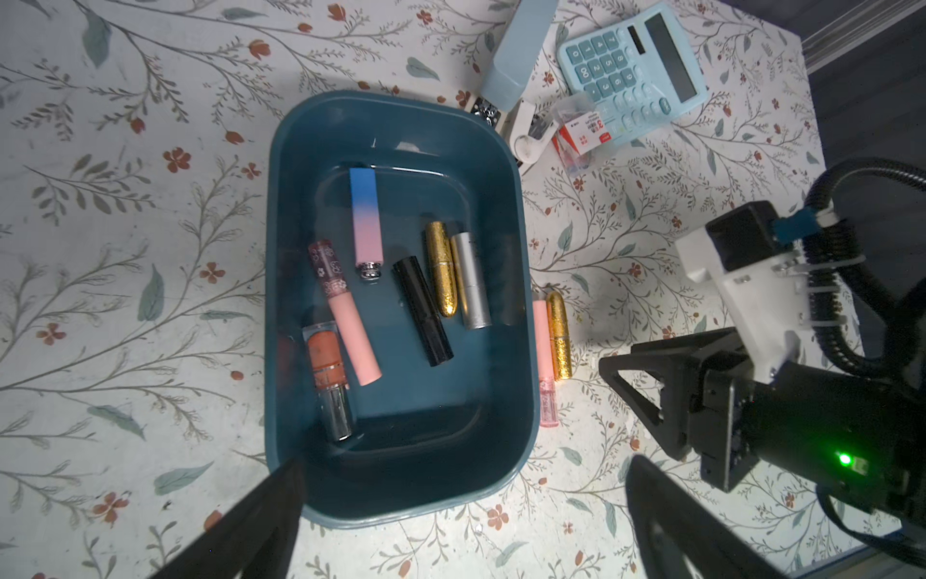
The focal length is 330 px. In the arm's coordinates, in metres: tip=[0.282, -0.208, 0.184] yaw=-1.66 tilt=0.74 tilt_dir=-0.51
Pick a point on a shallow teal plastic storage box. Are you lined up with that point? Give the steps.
Shallow teal plastic storage box: pixel (445, 433)
Where the gripper would land if lowered straight down: (387, 401)
Error right in the picture: about 0.045 m
Error up in the picture: about -0.024 m
Picture right, in the arm's axes = (cos(yaw), sin(yaw)) = (cos(-1.66), sin(-1.66)) = (-0.089, -0.996)
Picture up, in the arm's axes = (-sin(yaw), cos(yaw)) = (0.996, -0.089)
Move = error right * picture right + error up * picture up = 0.045 * (-0.089, -0.996) + (-0.024) * (0.996, -0.089) = (-0.028, -0.043) m
Target = tip + move = (0.282, -0.208) + (-0.028, -0.043) = (0.254, -0.251) m
Length of the move = sqrt((-0.028)^2 + (-0.043)^2) = 0.051 m
Lined up (within 0.02 m)? 0.051 >= 0.02, so no
